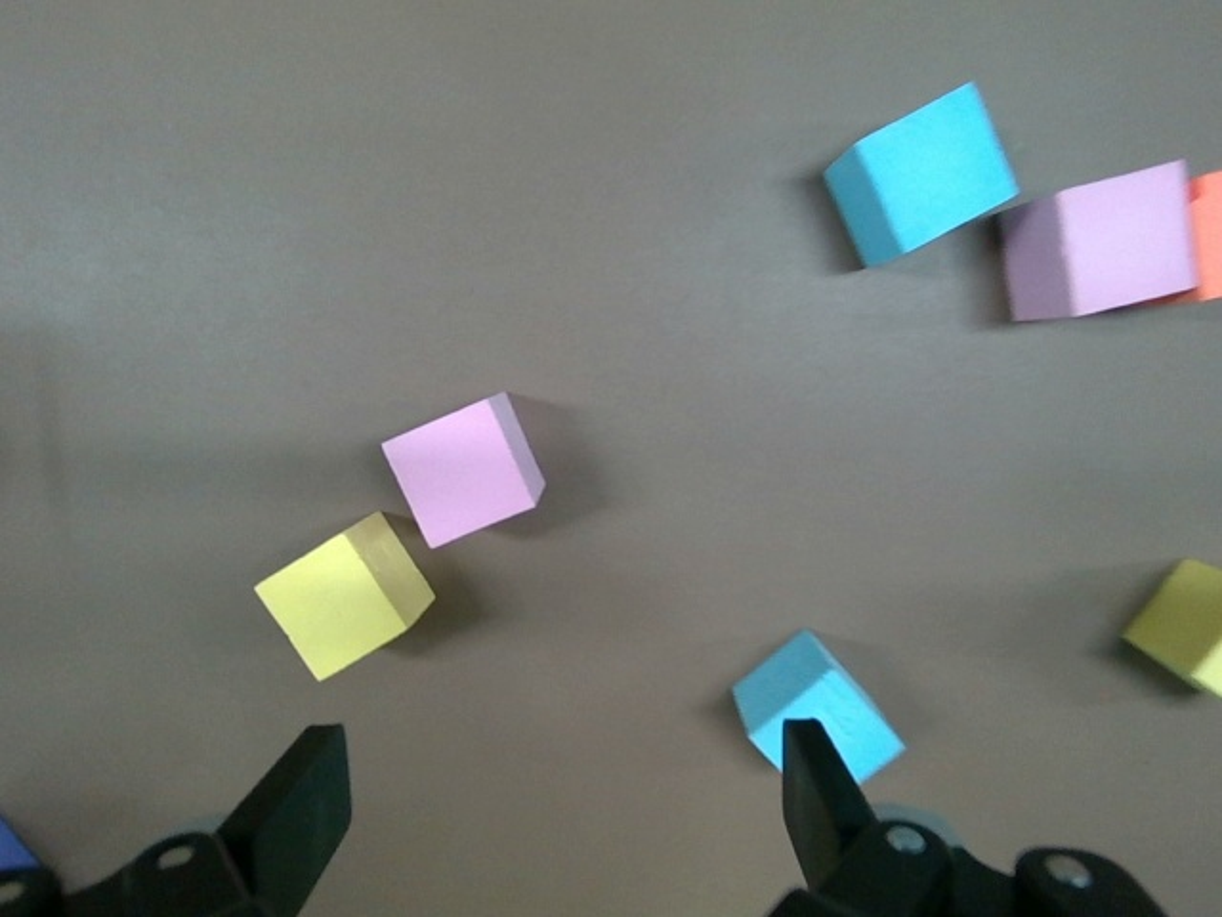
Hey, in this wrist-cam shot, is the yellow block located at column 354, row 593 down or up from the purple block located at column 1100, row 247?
down
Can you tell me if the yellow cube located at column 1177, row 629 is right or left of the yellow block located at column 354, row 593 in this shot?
right
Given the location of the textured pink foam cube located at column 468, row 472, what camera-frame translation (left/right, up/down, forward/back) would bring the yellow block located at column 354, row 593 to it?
0.063 m to the right, then 0.063 m up, then 0.013 m back
